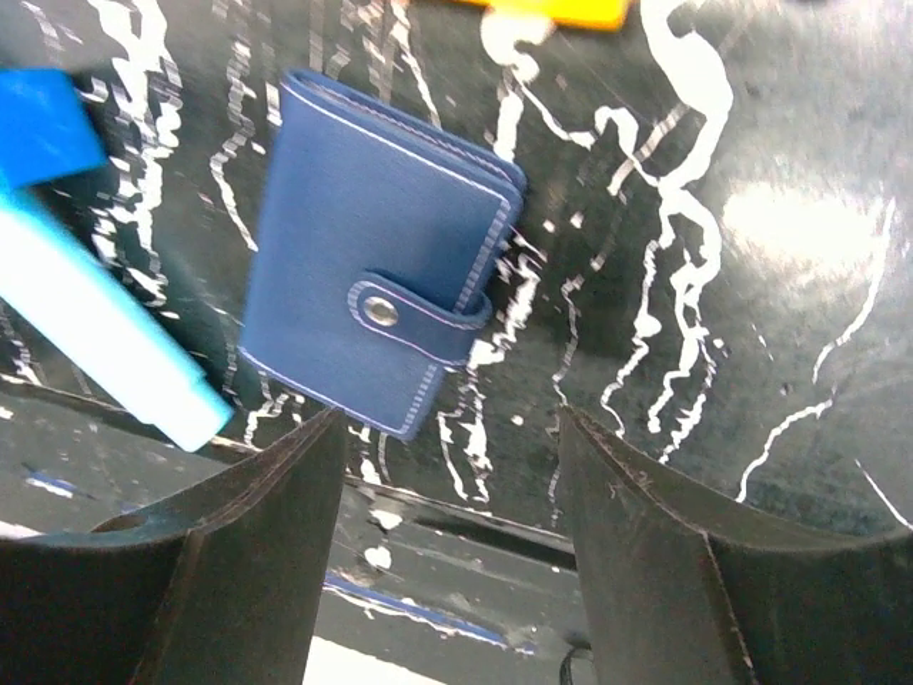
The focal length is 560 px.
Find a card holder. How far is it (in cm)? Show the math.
Position in the image: (388, 214)
Edge pixels: (262, 211), (490, 316)
Apparent span = sqrt((490 - 262)^2 + (316 - 211)^2) = 251 px
Real span ≈ 8.0 cm
Depth = focal length * real span / apparent span = 560 * 8.0 / 251 = 17.8 cm
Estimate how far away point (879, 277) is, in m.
0.15
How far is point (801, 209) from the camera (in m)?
0.14
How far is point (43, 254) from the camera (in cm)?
20.8
